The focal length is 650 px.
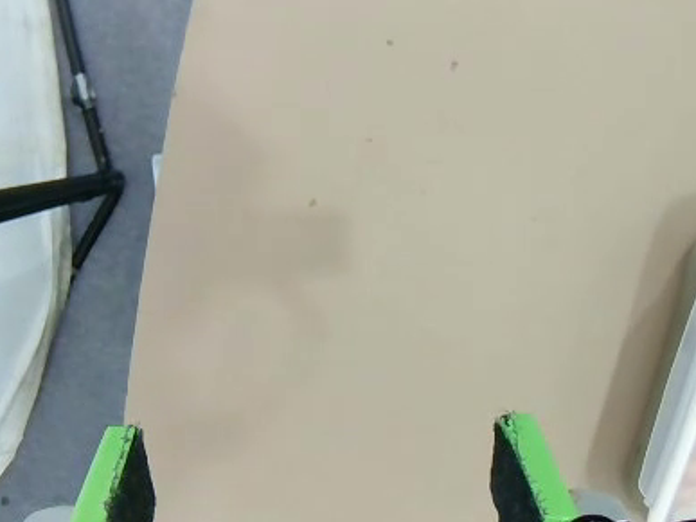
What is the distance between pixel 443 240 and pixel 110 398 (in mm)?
1086

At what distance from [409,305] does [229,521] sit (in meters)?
0.159

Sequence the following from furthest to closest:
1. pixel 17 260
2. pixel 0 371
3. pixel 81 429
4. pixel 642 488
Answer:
pixel 81 429 > pixel 0 371 > pixel 17 260 > pixel 642 488

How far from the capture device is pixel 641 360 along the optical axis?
340 millimetres

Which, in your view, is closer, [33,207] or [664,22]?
[664,22]

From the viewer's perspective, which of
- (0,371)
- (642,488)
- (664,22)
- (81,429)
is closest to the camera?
(664,22)

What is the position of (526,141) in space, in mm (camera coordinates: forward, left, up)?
(312, -88, 59)

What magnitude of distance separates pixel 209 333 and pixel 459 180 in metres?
0.146

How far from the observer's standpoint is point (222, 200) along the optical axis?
310 mm

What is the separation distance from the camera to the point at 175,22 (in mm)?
1095

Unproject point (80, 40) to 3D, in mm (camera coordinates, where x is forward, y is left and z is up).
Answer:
(1092, 496, 406)

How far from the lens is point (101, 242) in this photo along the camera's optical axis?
1.167 m

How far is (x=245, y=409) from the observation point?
1.087ft

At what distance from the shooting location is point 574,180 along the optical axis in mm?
317

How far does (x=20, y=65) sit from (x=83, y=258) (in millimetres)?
369

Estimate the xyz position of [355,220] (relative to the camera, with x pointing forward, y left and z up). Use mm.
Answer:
(315, -3, 20)

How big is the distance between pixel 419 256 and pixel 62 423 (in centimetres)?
116.1

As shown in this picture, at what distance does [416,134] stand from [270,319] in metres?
0.116

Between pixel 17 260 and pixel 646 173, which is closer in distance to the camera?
pixel 646 173

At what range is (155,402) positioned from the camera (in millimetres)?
328

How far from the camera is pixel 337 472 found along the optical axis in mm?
342

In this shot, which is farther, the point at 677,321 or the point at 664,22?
the point at 677,321

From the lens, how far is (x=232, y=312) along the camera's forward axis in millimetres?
321
